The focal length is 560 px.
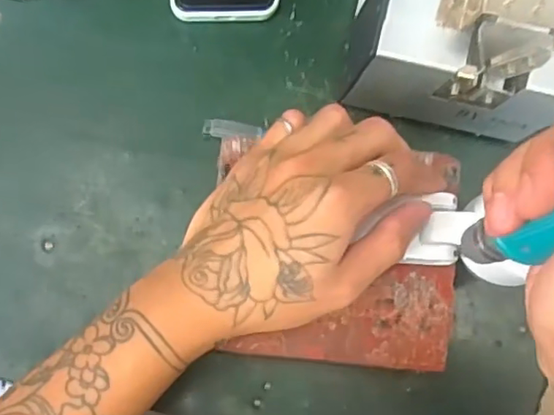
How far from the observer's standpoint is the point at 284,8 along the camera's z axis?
0.409 metres

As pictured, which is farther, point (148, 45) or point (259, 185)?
point (148, 45)

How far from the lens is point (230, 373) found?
35.6 cm

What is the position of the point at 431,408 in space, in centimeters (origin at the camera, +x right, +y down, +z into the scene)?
(9.8, 13.3, 37.3)

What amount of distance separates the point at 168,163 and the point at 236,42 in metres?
0.097

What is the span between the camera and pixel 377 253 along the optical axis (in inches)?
11.69

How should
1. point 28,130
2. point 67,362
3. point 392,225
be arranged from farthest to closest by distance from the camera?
point 28,130 > point 392,225 > point 67,362

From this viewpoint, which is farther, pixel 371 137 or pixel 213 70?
pixel 213 70

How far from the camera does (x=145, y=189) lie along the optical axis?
37.3 centimetres

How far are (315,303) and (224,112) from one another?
0.164 metres

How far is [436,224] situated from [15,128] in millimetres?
278

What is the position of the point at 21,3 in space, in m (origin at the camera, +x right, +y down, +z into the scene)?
(-0.179, -0.142, 0.381)

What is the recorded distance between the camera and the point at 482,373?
14.73 inches

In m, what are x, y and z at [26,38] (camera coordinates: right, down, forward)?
(-0.176, -0.118, 0.380)

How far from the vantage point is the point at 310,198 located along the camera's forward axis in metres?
0.275

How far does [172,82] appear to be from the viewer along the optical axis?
390 millimetres

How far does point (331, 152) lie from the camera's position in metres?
0.292

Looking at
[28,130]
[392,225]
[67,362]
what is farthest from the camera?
[28,130]

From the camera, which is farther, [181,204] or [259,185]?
[181,204]

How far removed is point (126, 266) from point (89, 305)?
0.036 m

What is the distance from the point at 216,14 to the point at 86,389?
10.34 inches

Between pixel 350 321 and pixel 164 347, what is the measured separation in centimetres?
12.0

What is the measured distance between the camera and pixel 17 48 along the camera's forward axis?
37.7 centimetres
